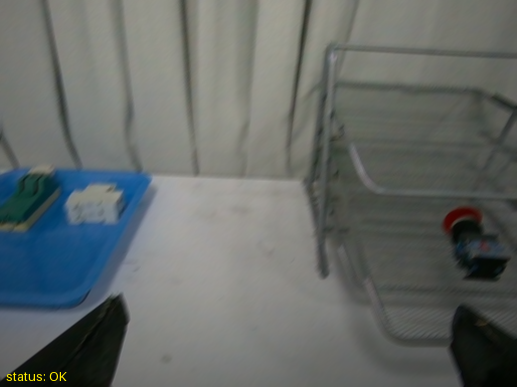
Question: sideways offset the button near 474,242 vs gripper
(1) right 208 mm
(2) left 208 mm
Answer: (1)

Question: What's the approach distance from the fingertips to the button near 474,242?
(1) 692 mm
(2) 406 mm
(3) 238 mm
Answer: (3)

